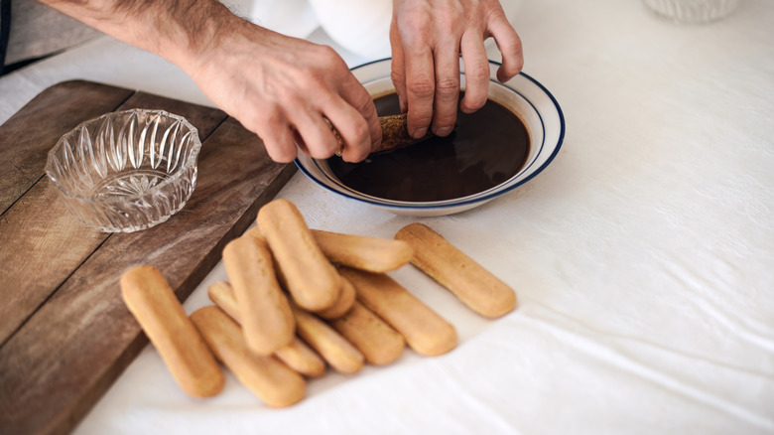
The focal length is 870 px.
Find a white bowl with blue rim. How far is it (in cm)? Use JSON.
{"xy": [506, 96], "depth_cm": 77.3}
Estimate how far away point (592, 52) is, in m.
0.91
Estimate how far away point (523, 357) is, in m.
0.61
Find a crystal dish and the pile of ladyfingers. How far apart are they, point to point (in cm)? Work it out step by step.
Crystal dish: pixel (125, 169), depth ≈ 78.2 cm
Pile of ladyfingers: pixel (309, 307), depth ≈ 60.2 cm
Difference in the image plane ≈ 20.9 cm
Depth difference = 78.2 - 60.2 = 18.0 cm
Total distance = √(difference in the image plane² + depth difference²) = √(20.9² + 18.0²) = 27.6 cm
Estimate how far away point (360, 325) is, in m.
0.62
